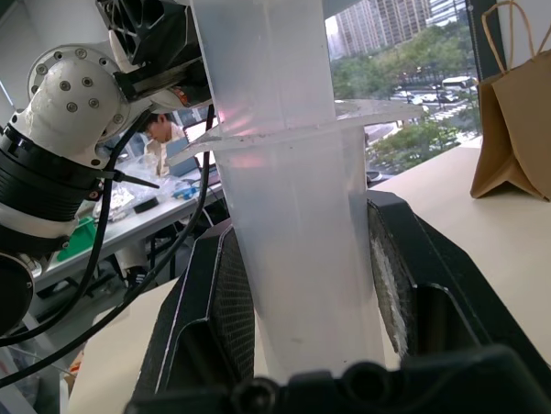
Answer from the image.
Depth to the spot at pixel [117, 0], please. around 11.0 centimetres
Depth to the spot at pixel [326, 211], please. around 8.0 centimetres
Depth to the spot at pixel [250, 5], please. around 6.9 centimetres
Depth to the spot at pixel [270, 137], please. around 7.5 centimetres
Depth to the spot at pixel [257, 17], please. around 7.0 centimetres
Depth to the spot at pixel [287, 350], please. around 9.3 centimetres
